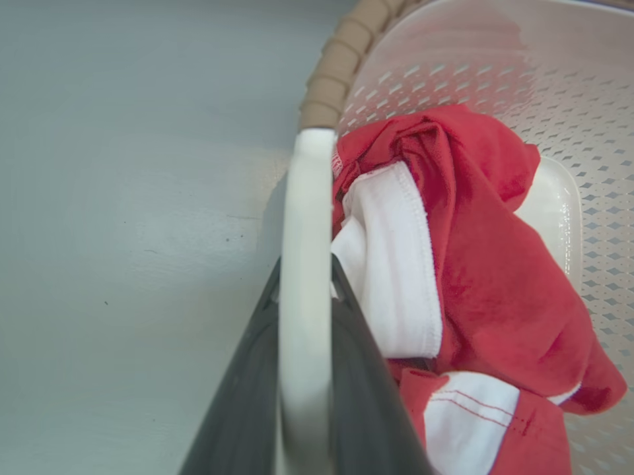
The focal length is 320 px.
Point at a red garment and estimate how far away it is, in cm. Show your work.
Pixel: (519, 338)
Edges: (406, 115), (507, 382)
Size in pixels = √((507 − 406)² + (382 − 115)²) = 285 px
Actual size ≈ 11.8 cm
Depth = focal length × actual size / size in pixels = 320 × 11.8 / 285 = 13.2 cm
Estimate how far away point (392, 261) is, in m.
0.13
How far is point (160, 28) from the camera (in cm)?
21.4
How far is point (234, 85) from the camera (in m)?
0.23
